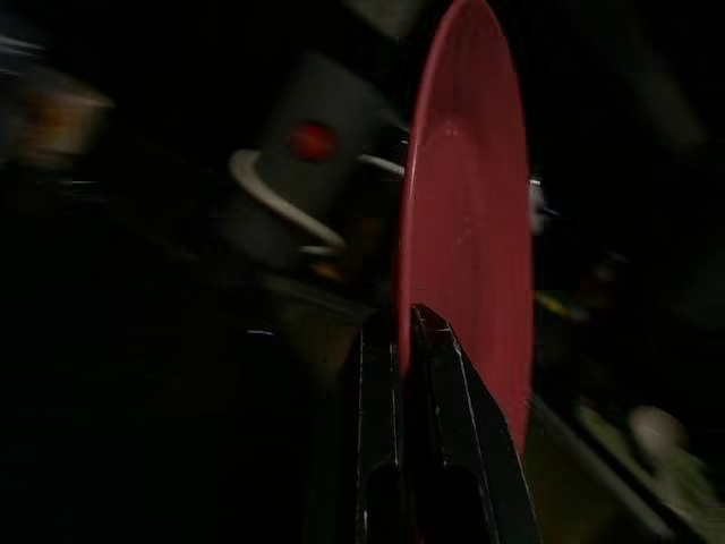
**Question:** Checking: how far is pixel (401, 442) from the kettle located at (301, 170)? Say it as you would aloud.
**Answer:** four hundred ninety-four millimetres

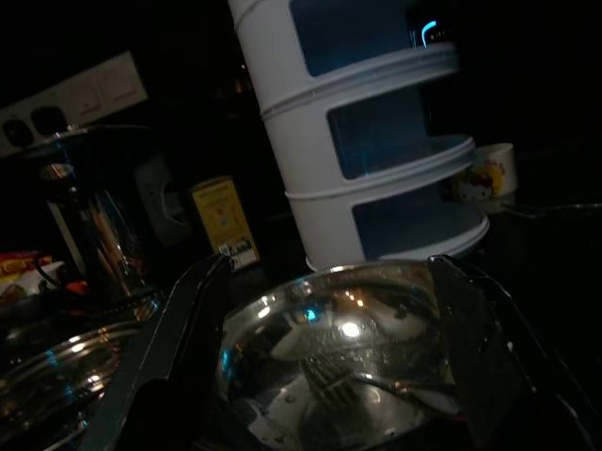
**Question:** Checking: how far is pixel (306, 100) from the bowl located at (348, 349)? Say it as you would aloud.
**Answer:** two hundred sixty millimetres

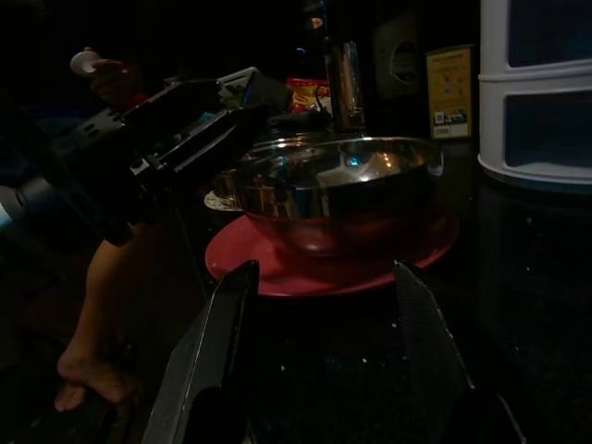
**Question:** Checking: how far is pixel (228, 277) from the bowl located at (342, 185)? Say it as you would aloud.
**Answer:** one hundred forty-nine millimetres

